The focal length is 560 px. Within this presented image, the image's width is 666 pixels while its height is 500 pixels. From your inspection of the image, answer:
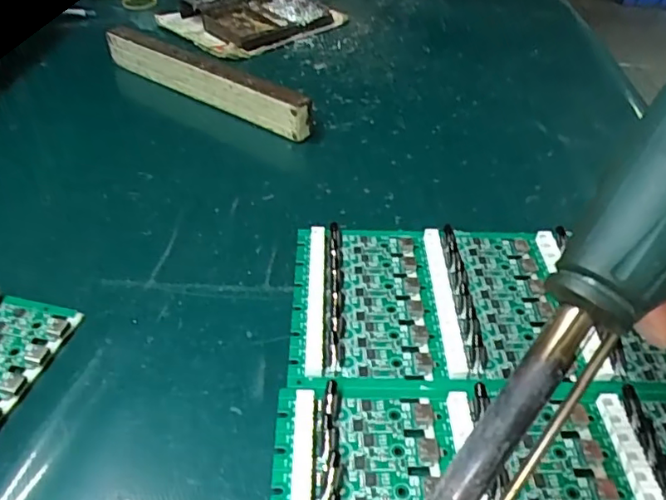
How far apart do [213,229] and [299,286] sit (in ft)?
0.232

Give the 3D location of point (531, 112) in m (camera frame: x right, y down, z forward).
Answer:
(0.153, -0.106, 0.437)

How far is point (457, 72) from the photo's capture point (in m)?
0.482

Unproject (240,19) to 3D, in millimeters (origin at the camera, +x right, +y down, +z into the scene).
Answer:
(-89, -221, 540)

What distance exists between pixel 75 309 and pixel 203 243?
0.244ft

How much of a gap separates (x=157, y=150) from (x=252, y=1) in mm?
248

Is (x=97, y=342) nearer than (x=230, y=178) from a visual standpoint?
Yes

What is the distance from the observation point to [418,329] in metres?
0.265

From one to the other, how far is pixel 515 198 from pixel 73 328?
0.261m

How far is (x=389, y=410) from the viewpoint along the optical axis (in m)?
0.234

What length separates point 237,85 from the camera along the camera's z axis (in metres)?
0.404

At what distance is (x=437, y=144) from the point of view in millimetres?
398

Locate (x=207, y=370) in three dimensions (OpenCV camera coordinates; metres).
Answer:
(-0.056, 0.054, 0.251)

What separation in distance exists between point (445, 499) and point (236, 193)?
23.4 centimetres

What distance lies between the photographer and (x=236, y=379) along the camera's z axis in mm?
248

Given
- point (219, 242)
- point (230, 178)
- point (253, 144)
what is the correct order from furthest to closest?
point (253, 144) > point (230, 178) > point (219, 242)

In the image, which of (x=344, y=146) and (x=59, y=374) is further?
(x=344, y=146)

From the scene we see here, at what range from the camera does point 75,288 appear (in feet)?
0.925

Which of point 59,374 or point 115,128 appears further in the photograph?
point 115,128

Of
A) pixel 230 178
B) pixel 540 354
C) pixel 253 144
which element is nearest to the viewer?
pixel 540 354

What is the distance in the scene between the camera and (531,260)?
11.95 inches

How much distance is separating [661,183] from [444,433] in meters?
0.124

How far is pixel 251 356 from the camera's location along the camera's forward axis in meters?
0.257
